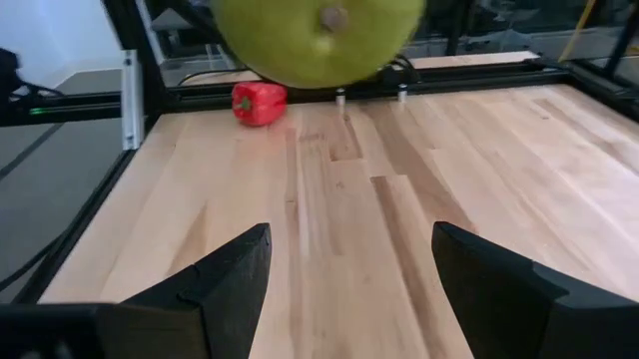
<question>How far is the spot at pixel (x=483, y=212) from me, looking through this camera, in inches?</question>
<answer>13.3</answer>
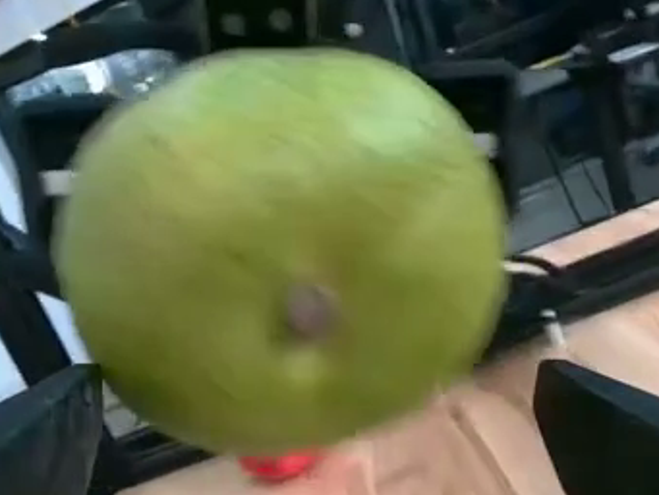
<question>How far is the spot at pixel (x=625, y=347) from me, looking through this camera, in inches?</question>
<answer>19.1</answer>
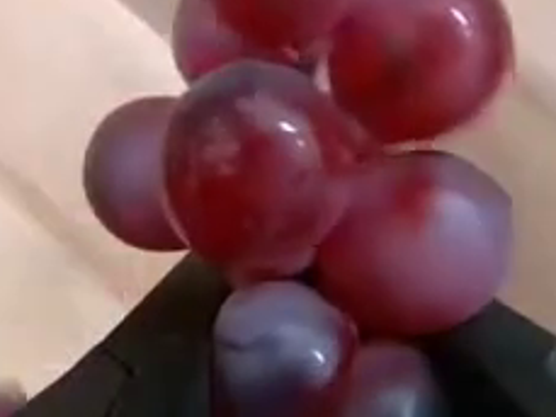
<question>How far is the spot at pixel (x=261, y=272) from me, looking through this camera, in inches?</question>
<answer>3.1</answer>
